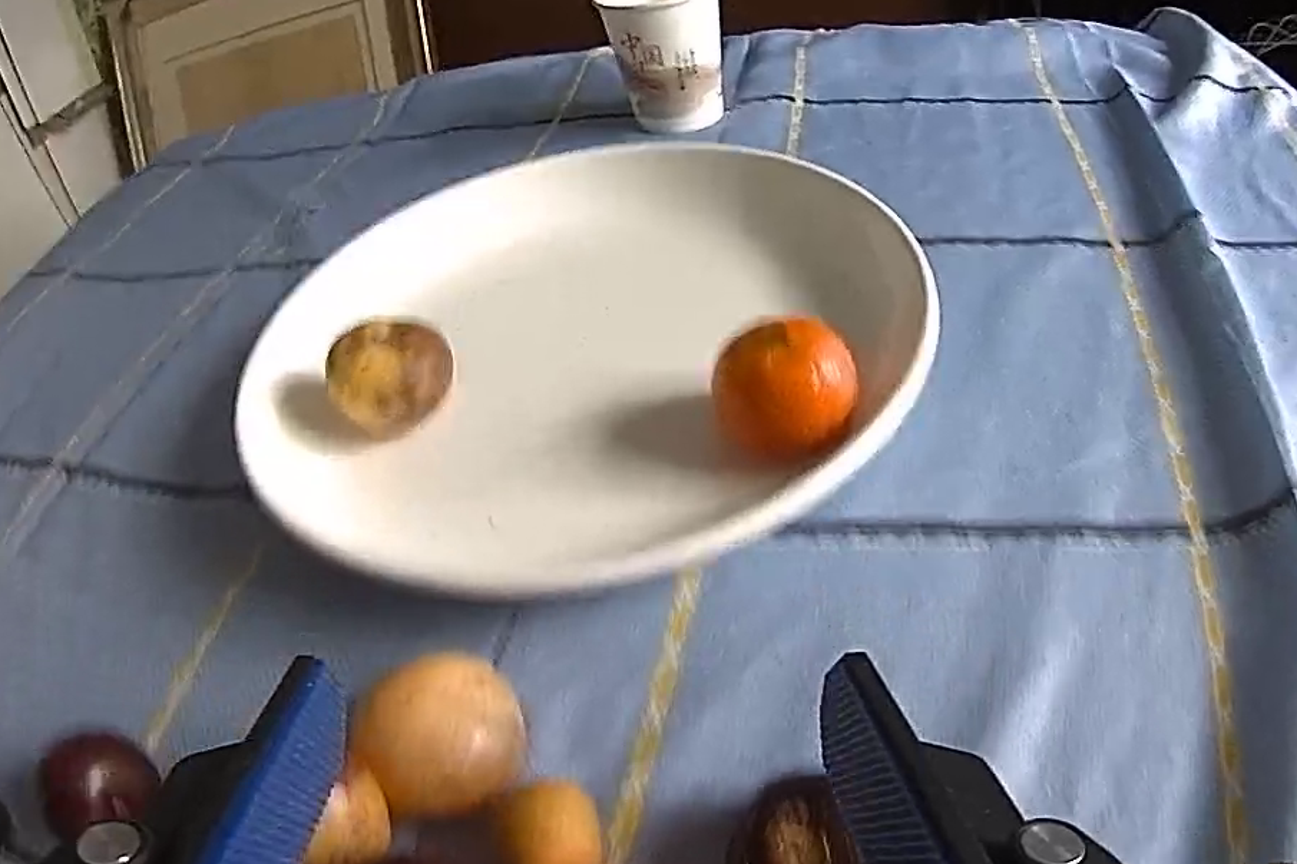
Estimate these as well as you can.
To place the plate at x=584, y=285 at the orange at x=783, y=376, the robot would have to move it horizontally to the right in the image.
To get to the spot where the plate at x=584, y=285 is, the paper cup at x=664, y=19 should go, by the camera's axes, 4.3 centimetres to the left, 16.4 centimetres down and 6.7 centimetres back.
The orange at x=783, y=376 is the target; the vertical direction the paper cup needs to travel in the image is down.
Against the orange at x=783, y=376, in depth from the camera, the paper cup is farther.
